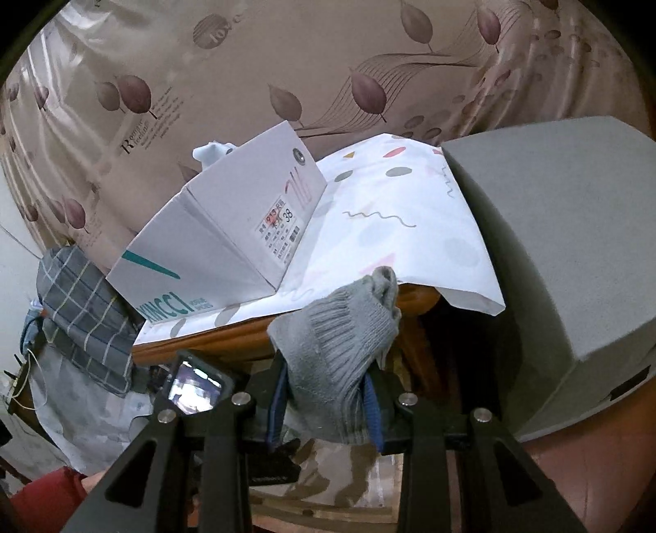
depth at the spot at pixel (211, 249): 184 mm.
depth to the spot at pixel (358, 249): 189 mm.
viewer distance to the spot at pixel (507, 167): 216 mm.
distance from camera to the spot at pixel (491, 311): 150 mm.
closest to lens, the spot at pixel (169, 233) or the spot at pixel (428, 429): The spot at pixel (428, 429).
